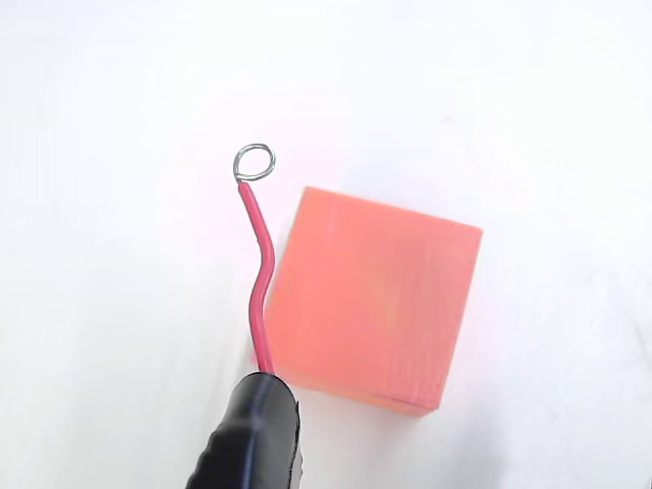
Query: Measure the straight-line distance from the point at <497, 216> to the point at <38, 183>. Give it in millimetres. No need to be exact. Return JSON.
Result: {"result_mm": 164}
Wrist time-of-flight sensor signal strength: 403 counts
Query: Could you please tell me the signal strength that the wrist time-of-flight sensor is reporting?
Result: The wrist time-of-flight sensor is reporting a signal strength of 403 counts.
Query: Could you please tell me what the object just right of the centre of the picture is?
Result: A reddish-orange block
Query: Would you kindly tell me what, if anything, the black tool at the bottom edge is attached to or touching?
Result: A red wire-like piece with a silver loop at its tip extends from the black tool.
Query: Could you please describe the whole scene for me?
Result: A reddish-orange block rests on a plain white surface. To its left, a bent red wire-like piece ending in a small silver loop extends from a black part at the bottom edge. The rest of the view is mostly bare and brightly lit.
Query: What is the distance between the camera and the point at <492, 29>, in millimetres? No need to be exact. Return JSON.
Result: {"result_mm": 249}
